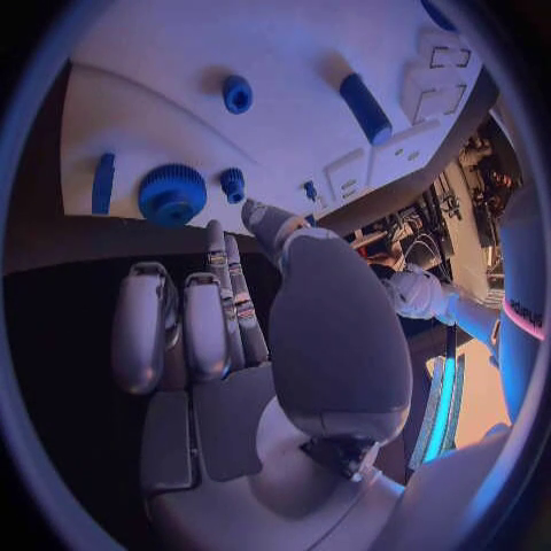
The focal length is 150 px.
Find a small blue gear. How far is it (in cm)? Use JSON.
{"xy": [233, 180], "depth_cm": 12.2}
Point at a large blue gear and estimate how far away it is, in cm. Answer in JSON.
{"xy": [172, 193], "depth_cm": 10.1}
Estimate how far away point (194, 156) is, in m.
0.096
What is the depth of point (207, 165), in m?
0.110
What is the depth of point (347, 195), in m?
0.237
